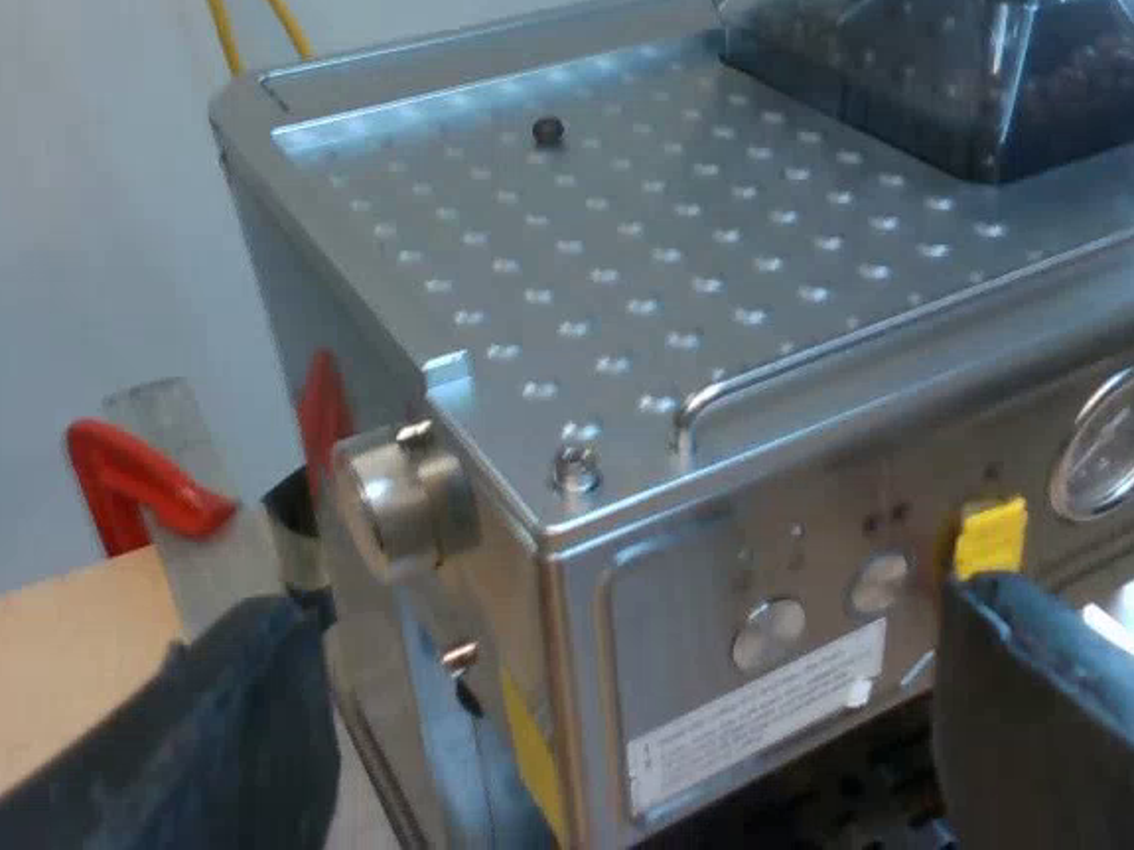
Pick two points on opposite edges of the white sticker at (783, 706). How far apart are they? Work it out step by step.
Actual size ≈ 6.4 cm
Endpoints: (629, 784), (879, 659)
Size in the image = √((879 − 629)² + (784 − 659)²) = 280 px
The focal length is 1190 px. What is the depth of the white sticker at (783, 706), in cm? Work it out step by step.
Depth = focal length × actual size ÷ size in the image = 1190 × 6.4 ÷ 280 = 27.2 cm
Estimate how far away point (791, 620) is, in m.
0.25
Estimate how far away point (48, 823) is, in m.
0.07
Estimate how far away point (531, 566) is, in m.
0.22
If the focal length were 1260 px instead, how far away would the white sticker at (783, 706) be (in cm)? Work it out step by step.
Depth = focal length × actual size ÷ size in the image = 1260 × 6.4 ÷ 280 = 28.8 cm
